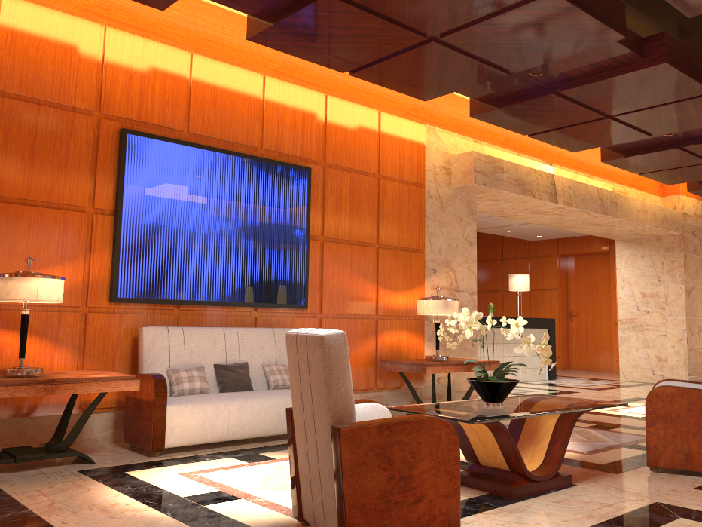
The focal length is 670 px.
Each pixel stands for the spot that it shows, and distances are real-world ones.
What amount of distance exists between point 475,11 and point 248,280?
3126 millimetres

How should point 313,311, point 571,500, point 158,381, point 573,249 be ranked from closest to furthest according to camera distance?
point 571,500, point 158,381, point 313,311, point 573,249

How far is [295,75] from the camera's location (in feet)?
22.7

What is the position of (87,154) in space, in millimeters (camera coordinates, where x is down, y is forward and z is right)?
(-883, 5434, -2139)

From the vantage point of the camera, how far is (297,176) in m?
6.76

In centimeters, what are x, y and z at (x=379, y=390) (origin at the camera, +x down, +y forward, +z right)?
(140, 746, 32)

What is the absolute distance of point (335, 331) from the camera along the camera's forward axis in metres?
2.87

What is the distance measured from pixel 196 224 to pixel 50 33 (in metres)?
1.92

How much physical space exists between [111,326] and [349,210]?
9.31ft

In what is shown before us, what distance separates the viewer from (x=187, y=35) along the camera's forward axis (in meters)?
6.11

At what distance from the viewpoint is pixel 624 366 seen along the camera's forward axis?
12943 mm

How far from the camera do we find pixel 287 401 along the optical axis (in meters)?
5.71

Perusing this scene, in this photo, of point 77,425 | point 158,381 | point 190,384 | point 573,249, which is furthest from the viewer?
point 573,249

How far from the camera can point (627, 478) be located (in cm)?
446

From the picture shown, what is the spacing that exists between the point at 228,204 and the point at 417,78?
213cm

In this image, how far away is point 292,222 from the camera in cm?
670

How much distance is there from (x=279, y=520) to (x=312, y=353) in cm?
104

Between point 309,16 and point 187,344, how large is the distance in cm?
282

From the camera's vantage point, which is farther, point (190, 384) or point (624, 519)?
point (190, 384)

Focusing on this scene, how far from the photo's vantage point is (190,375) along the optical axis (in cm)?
544

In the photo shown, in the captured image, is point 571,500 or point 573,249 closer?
point 571,500

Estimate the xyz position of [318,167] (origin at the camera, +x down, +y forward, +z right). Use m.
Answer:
(-1.01, 7.02, -0.35)

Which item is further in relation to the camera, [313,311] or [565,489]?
[313,311]
